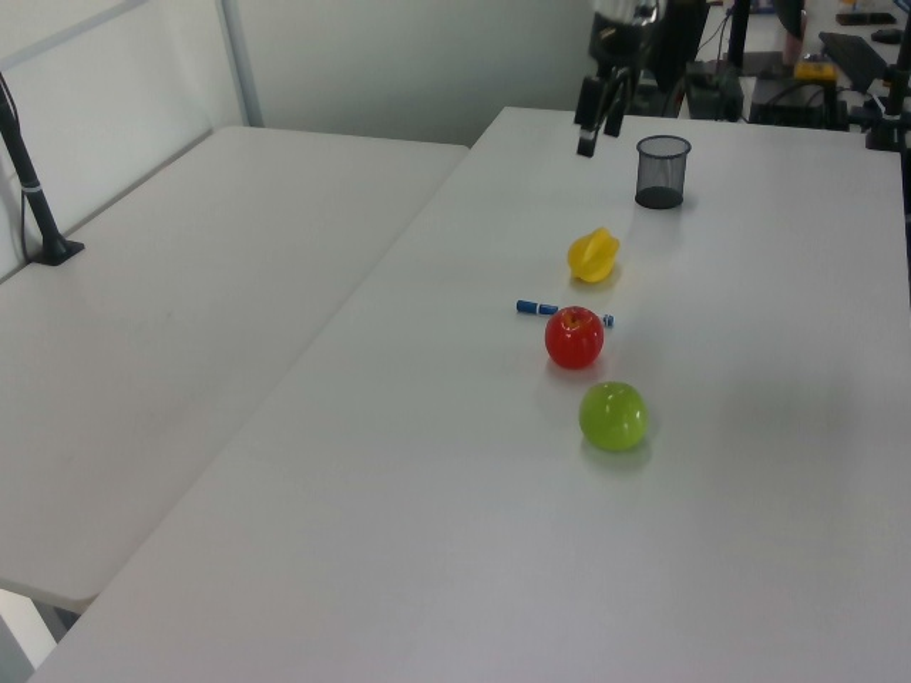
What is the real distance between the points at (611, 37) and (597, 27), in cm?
2.5
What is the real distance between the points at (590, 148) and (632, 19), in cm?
16.1
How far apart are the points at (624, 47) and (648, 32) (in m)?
0.033
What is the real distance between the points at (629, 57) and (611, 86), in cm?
4.0
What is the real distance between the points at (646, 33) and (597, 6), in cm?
6.7
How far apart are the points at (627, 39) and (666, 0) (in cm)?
6.1
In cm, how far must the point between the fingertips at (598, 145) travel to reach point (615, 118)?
5.0
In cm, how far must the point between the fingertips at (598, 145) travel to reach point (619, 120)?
5.1
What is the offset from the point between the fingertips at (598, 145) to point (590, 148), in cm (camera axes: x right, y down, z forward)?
-1.8, 1.4, -4.6
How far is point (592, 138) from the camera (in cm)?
108.2
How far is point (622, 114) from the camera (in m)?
1.145
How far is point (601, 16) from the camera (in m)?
1.052
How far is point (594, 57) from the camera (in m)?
1.050
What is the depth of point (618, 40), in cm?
102.2
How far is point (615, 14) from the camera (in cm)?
100.3
